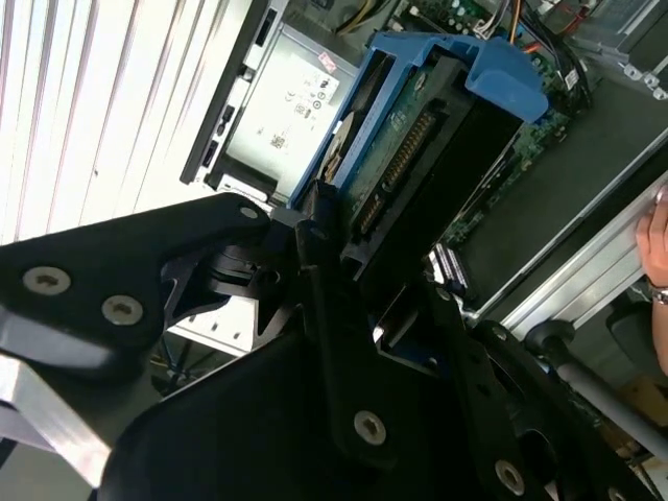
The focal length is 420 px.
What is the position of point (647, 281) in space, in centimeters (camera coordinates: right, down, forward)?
(48.8, 5.1, 63.3)

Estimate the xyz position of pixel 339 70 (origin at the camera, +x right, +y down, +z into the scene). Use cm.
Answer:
(0.6, -14.0, 32.4)

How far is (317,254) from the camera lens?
105 mm

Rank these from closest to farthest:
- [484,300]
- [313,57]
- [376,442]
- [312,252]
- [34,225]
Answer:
[376,442] → [312,252] → [313,57] → [484,300] → [34,225]

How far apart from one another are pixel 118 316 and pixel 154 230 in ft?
0.084

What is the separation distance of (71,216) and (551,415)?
2.144 ft

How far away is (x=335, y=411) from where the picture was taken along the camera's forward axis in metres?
0.065

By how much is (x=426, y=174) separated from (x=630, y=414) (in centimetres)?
70.1

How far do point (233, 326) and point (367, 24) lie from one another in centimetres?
50.0

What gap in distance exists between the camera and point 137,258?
0.258ft

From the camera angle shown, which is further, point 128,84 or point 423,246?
point 128,84

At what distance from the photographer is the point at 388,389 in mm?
74

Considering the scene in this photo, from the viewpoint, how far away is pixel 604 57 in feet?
1.147

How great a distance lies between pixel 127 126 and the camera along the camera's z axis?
513mm

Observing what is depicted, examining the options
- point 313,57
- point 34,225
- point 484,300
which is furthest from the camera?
point 34,225

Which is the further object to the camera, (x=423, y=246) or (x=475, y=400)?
(x=423, y=246)

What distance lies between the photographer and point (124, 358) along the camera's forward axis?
0.210ft

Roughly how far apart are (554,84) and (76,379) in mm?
527

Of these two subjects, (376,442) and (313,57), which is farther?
(313,57)

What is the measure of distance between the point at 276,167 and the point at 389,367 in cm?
30.5

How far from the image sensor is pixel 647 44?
427mm

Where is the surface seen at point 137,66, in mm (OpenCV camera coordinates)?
(-225, -210, 473)

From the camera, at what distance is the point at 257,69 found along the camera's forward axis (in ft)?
1.039
